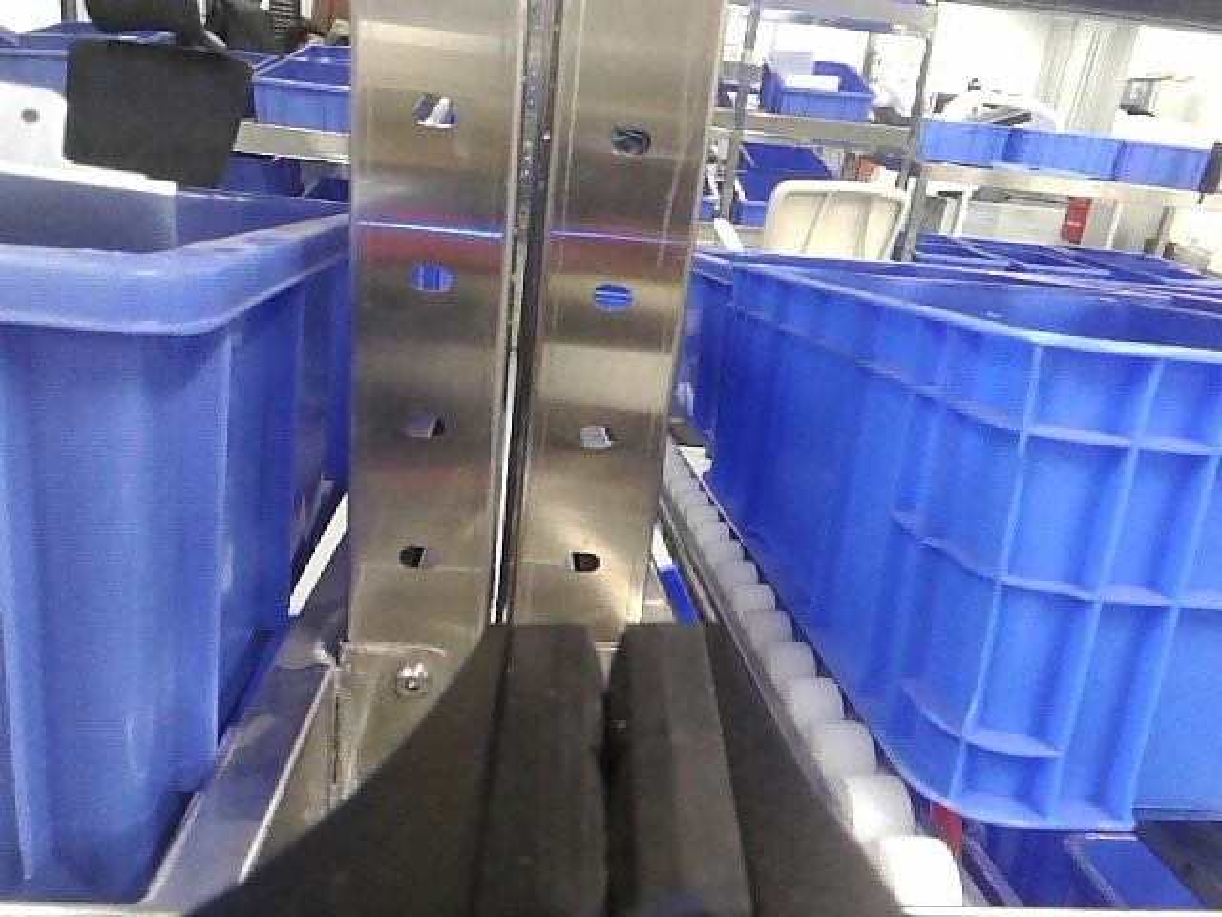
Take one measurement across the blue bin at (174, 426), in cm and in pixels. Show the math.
Real size ≈ 16.9 cm
Endpoints: (174, 197), (174, 826)
Size in pixels = 826 - 197 = 629 px
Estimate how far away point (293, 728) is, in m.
0.295
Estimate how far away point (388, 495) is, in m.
0.311
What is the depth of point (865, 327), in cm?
40.1
